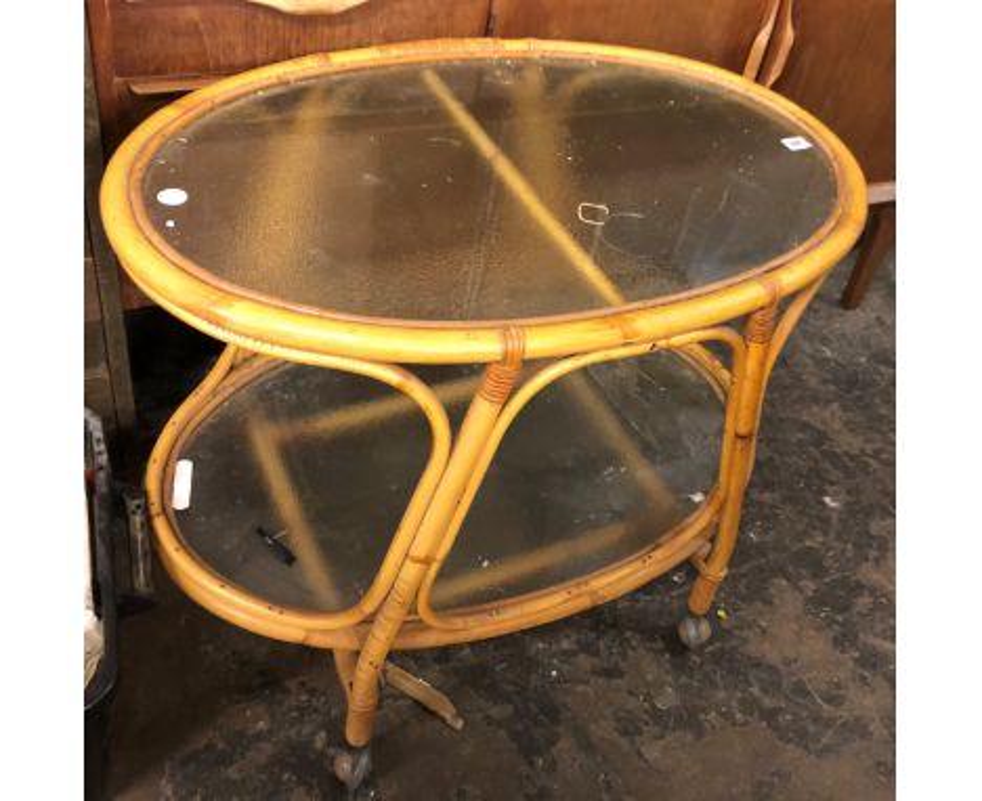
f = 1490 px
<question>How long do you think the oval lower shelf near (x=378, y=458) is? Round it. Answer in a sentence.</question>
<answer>The actual length of the oval lower shelf near (x=378, y=458) is close to 0.6 m.</answer>
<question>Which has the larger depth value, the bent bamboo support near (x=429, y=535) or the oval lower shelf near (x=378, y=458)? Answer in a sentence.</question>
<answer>Depth comparison of the bent bamboo support near (x=429, y=535) and the oval lower shelf near (x=378, y=458): the farther is the oval lower shelf.</answer>
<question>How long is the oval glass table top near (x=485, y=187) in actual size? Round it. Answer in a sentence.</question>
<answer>The maximum extent of the oval glass table top near (x=485, y=187) is roughly 0.7 m.</answer>
